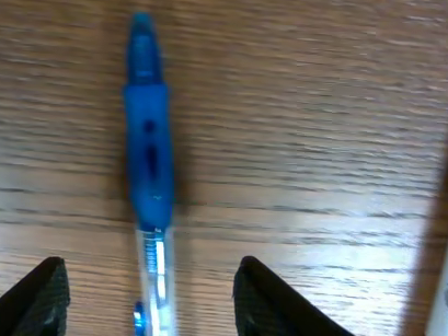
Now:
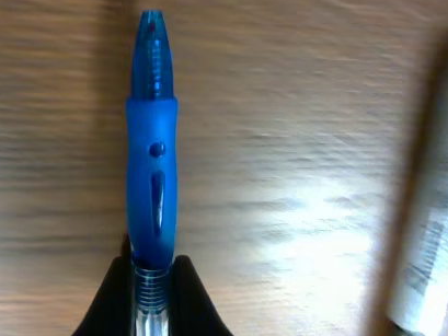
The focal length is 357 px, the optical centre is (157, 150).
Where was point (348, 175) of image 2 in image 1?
[390, 193]
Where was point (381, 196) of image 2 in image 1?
[424, 216]
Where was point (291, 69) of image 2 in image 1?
[342, 94]
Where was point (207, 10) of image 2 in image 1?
[271, 41]
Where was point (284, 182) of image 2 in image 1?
[328, 193]
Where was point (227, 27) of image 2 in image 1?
[287, 56]
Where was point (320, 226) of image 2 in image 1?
[360, 237]
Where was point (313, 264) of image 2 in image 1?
[352, 273]
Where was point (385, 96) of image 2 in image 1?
[429, 124]
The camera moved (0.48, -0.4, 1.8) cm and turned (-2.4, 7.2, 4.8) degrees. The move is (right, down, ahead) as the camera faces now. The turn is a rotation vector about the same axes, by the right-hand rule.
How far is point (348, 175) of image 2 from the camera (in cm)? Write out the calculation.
Same point in image 1: (390, 193)
Lens distortion: small
Corrected for the turn = (390, 193) rotated by (2.4, -7.2, -4.8) degrees = (332, 159)
Shift in x = 332 - 348 = -16 px
Pixels from centre = 332 - 157 = 175 px
Depth = (focal length * move right - pixels from centre * move ahead) / shift = (357 * 0.48 - 175 * 1.8) / (-16) = (171.36 - 315) / (-16) = -143.64 / (-16) = 9.0 cm
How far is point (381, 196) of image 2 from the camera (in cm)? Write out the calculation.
Same point in image 1: (424, 216)
Lens distortion: small
Corrected for the turn = (424, 216) rotated by (2.4, -7.2, -4.8) degrees = (362, 177)
Shift in x = 362 - 381 = -19 px
Pixels from centre = 362 - 157 = 205 px
Depth = (focal length * move right - pixels from centre * move ahead) / shift = (357 * 0.48 - 205 * 1.8) / (-19) = (171.36 - 369) / (-19) = -197.64 / (-19) = 10.4 cm
